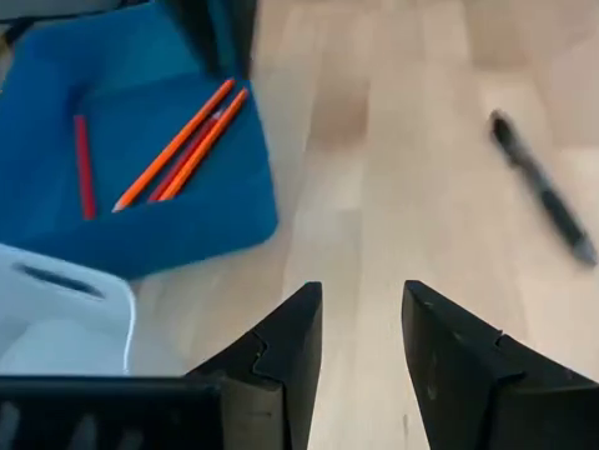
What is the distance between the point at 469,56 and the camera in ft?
1.189

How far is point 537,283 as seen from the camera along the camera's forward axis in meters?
0.224

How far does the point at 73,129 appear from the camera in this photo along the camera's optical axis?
384mm

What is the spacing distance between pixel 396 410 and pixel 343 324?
0.054 meters

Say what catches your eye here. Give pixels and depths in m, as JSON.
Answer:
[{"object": "pencils", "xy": [176, 143], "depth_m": 0.338}]

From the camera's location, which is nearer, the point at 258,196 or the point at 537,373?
the point at 537,373

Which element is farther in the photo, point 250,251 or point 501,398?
point 250,251

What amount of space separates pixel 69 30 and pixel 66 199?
6.33 inches

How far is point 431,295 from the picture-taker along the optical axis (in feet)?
0.305

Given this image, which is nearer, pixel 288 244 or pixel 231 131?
pixel 288 244

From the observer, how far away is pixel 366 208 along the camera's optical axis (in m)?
0.278

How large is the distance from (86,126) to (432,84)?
0.317m

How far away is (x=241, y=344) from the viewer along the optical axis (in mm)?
69

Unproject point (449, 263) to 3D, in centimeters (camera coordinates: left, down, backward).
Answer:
(-9.3, 2.3, -24.2)

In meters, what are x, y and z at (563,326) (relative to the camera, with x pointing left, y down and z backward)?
(-0.143, 0.055, -0.207)

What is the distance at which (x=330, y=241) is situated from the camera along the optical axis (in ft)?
0.875

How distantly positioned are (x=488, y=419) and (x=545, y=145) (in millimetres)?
286

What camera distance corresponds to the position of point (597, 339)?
200 mm
